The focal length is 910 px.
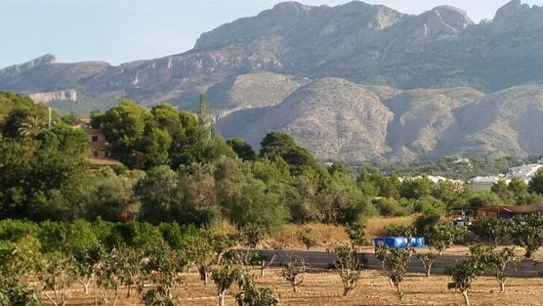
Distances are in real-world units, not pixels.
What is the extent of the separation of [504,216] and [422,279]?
111ft

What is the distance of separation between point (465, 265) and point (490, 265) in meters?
3.90

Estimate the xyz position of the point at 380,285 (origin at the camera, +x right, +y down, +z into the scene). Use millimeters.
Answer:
(3527, 4300, 29071)

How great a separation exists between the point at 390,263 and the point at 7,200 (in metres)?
27.1

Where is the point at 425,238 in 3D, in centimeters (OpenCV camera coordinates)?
(893, 493, 5218)

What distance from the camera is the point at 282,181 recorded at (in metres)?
57.5

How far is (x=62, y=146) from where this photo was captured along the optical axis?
239 feet

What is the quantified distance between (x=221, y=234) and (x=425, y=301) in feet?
62.8

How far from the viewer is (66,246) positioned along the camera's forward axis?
34.4 meters

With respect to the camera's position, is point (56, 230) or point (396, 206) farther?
point (396, 206)

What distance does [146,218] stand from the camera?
4707 centimetres

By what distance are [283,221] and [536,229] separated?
14.3 meters

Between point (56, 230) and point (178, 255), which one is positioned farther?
point (56, 230)

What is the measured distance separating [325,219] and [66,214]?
15.9 meters

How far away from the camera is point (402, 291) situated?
26.9 meters

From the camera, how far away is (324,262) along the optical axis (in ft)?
127

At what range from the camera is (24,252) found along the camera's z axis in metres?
23.5

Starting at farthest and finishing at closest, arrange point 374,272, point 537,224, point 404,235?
point 404,235 → point 537,224 → point 374,272

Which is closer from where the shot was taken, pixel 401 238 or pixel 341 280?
pixel 341 280

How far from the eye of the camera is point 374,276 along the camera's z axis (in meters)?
33.6

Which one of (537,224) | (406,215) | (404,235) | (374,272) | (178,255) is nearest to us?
(178,255)

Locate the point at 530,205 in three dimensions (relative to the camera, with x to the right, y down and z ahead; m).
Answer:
(20.78, 4.22, 71.82)

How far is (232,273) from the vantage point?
70.6ft
